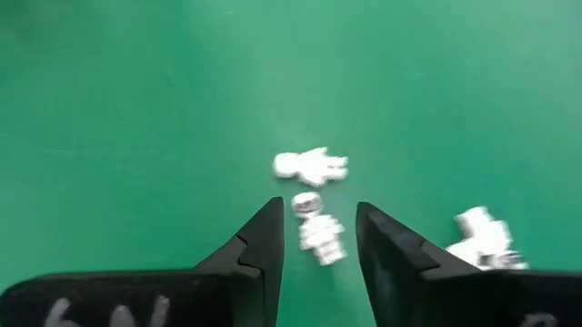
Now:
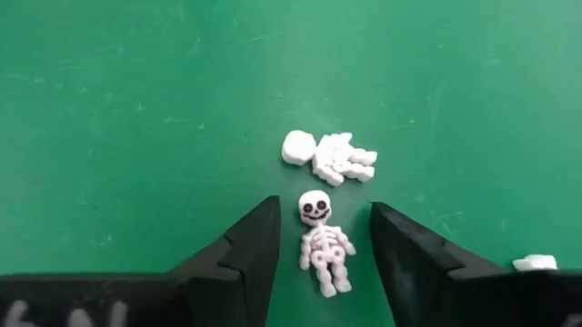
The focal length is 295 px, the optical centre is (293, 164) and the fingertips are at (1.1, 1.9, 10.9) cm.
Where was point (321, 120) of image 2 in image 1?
[301, 142]
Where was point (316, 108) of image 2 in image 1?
[294, 134]
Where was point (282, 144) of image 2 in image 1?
[272, 164]
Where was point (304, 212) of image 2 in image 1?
[297, 209]
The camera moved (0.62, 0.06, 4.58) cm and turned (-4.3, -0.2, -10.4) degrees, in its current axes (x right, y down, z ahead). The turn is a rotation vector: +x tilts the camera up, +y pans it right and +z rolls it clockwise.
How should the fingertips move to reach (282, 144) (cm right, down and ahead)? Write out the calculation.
Same point in image 1: (272, 164)
Lens distortion: small
Without the rotation = (272, 164) rotated by (4.3, 0.2, 10.4) degrees = (275, 138)
Shift in x = 275 − 282 = -7 px, too small to triangulate
Estimated depth ≈ 11.6 cm
Right of the camera = (x − centre x) × depth / focal length = (282 − 293) × 11.6 / 295 = -0.4 cm
Down from the camera = (y − centre y) × depth / focal length = (144 − 164) × 11.6 / 295 = -0.8 cm
Offset = (right, down, depth) − fingertips = (-0.4, -0.8, 11.6) − (1.1, 1.9, 10.9) = (-1.5, -2.7, 0.7) cm
If I closed now, would that point be between the fingertips? no
